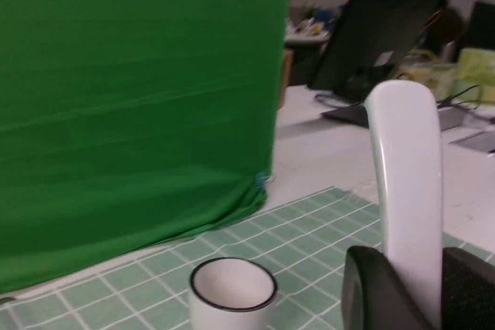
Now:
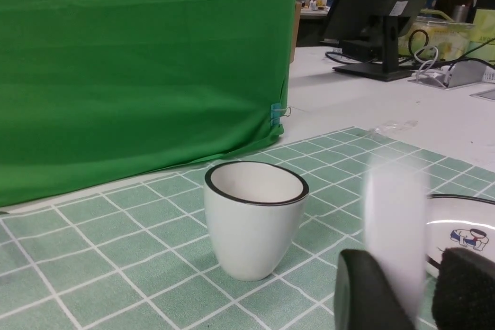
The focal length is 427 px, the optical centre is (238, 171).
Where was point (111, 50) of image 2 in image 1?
[109, 147]
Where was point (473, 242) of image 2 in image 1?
hidden
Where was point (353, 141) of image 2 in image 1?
[331, 204]
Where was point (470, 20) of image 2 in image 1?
[455, 60]
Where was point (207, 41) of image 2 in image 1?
[195, 129]
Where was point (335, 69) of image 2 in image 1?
[323, 115]
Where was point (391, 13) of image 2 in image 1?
[375, 63]
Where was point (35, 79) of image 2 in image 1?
[42, 180]
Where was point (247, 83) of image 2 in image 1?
[233, 158]
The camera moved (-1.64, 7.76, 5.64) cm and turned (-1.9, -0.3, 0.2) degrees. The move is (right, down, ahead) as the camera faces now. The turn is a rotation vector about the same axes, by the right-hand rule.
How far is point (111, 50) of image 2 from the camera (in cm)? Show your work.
Same point in image 1: (109, 147)
Lens distortion: small
Corrected for the turn = (109, 147) rotated by (1.9, 0.3, -0.2) degrees = (111, 133)
Disparity in y = 133 − 50 = 83 px
Pixels from centre = 133 − 171 = -38 px
Depth = (focal length × move down − pixels from centre × move ahead) / disparity = (427 × 7.76 − (-38) × 5.64) / 83 = (3313.52 − (-214.32)) / 83 = 3527.84 / 83 = 42.5 cm
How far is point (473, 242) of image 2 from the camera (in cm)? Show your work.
Same point in image 1: hidden, so can't triangulate
Estimated depth ≈ 40.5 cm
